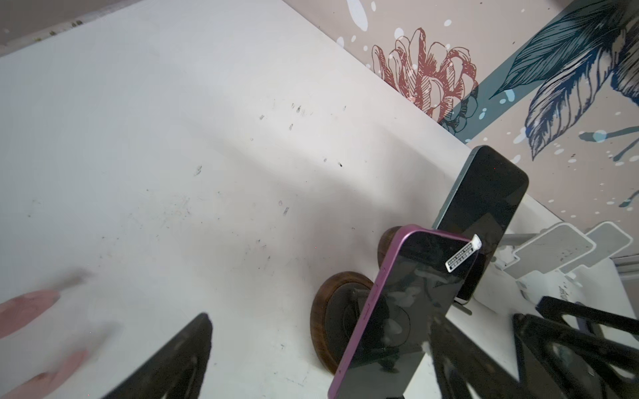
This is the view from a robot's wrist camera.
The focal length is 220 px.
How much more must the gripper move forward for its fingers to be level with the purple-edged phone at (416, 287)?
1.8 in

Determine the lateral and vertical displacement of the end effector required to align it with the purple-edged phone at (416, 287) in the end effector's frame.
2.6 in right, 1.3 in down

